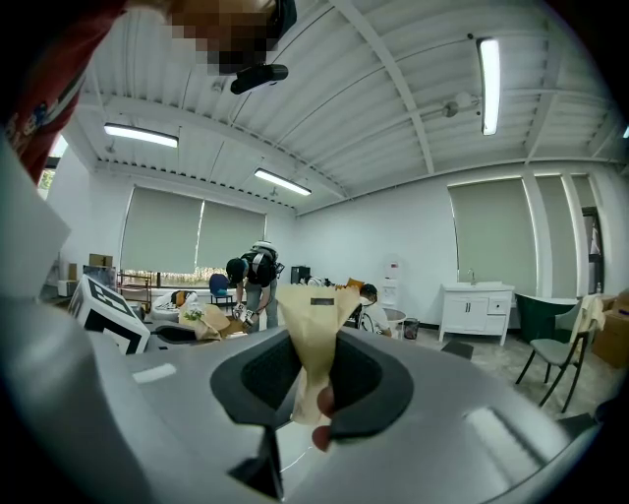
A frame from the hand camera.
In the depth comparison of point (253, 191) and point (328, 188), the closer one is point (328, 188).
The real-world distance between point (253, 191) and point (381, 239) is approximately 3.1 m.
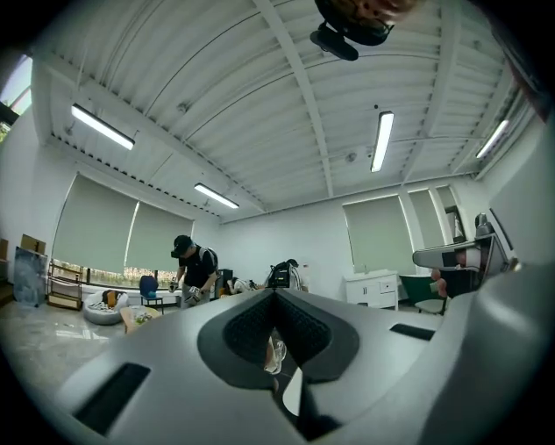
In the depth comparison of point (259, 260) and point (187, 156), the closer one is point (187, 156).
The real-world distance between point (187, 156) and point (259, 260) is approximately 2.9 m.
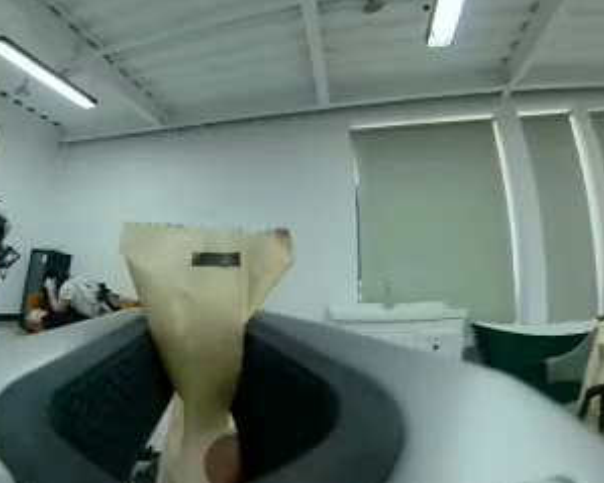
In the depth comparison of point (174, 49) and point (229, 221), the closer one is point (174, 49).
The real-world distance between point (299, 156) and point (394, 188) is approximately 0.9 m.
